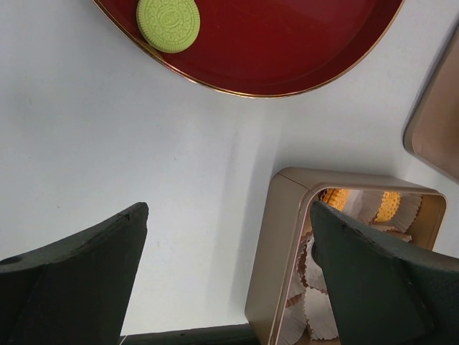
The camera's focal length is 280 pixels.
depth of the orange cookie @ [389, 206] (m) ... 0.323
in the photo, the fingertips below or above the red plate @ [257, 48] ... below
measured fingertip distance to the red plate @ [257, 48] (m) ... 0.149
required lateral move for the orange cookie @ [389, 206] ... right
